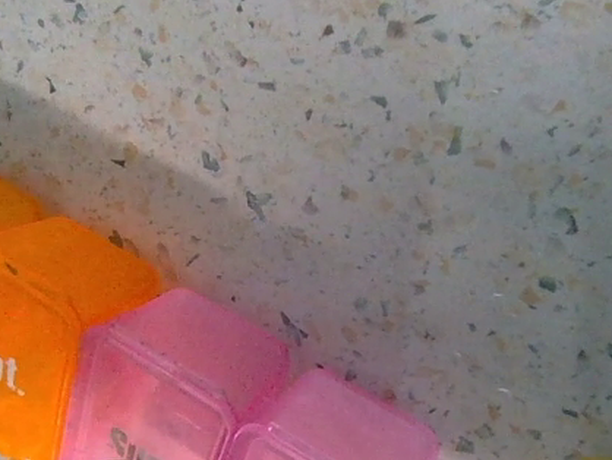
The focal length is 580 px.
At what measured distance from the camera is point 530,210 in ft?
0.296

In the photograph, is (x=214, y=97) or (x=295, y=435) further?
(x=214, y=97)

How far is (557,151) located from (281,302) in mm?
54

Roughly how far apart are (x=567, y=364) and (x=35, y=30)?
0.119 meters

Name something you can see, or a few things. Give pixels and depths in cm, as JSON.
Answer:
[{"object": "orange cells", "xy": [18, 315], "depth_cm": 9.6}]

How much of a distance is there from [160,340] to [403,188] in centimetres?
4.8

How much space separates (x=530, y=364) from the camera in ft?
0.300

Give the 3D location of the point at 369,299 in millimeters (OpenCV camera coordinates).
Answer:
(11, 12, 101)

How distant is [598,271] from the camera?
0.087 meters

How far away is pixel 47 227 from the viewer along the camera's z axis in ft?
0.360

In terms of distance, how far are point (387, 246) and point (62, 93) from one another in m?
0.073

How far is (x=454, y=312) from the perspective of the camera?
0.095 meters

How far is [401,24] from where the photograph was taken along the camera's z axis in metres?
0.096

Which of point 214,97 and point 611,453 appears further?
point 214,97

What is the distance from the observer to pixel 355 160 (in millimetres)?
100

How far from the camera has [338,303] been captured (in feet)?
0.336

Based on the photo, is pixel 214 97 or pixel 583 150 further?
pixel 214 97

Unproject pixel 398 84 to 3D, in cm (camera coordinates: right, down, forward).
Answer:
(1.6, -2.4, 9.7)
